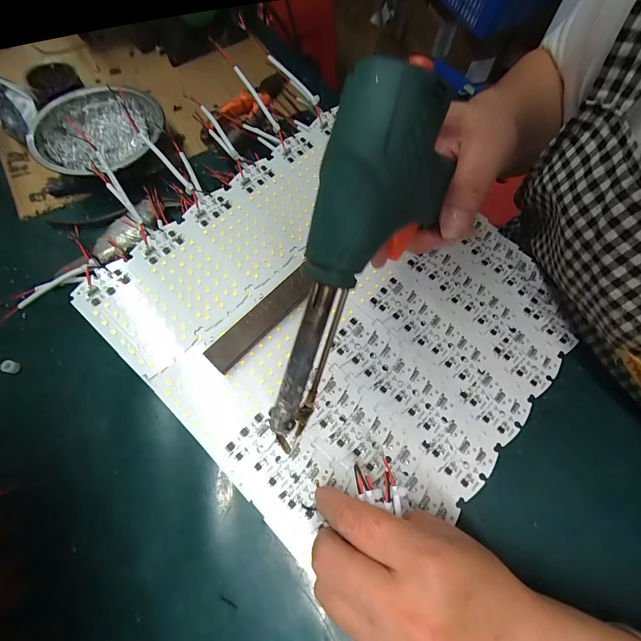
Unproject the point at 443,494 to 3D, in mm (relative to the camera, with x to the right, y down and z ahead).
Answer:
(87, 124, 231)

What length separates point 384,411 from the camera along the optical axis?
24.2 cm

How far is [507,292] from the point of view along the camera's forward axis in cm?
28.8

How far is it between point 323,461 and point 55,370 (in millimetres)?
234

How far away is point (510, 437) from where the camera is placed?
248mm

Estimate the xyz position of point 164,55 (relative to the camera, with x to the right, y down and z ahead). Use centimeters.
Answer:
(-19.6, -33.4, 40.9)

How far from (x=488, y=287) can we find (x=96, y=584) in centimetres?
36.2

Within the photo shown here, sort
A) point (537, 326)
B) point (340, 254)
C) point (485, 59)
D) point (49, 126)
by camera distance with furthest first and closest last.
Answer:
1. point (485, 59)
2. point (49, 126)
3. point (537, 326)
4. point (340, 254)

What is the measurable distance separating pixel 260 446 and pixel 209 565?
0.273ft

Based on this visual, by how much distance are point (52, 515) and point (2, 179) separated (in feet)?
1.13

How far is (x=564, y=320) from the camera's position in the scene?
11.16 inches

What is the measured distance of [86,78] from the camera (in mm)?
412

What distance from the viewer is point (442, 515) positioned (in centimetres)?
22.6

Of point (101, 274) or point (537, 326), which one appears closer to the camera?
point (101, 274)

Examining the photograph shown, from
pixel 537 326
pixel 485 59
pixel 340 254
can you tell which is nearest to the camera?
pixel 340 254

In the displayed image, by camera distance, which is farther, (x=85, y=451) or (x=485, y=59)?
(x=485, y=59)

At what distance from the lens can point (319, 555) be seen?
0.17 metres

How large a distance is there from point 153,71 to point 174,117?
78mm

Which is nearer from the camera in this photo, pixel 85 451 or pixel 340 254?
pixel 340 254

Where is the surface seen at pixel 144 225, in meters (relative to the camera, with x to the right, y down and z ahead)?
(-0.138, -0.075, 0.255)

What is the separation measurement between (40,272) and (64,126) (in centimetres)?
16.0

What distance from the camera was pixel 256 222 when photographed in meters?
0.27

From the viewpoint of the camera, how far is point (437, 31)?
1.45 m
